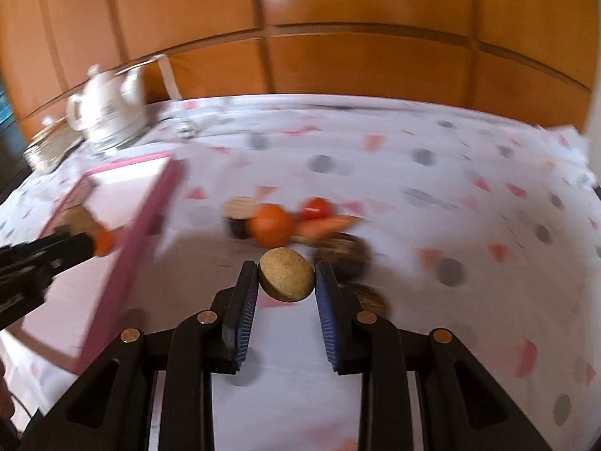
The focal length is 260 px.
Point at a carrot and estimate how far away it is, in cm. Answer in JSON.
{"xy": [308, 233], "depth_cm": 22.2}
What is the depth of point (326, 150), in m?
0.34
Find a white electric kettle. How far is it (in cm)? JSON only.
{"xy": [108, 110], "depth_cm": 39.5}
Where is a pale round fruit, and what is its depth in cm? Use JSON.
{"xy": [285, 276], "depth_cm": 11.1}
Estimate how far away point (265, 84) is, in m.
0.47
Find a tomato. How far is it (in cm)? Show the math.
Position in the image: (315, 208)
Endpoints: (301, 209), (332, 206)
Apparent span = √((332 - 301)² + (209 - 206)²) = 31 px
True span ≈ 3.0 cm
Distance = focal length · true span / apparent span = 260 · 3.0 / 31 = 25.2 cm
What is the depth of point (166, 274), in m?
0.21
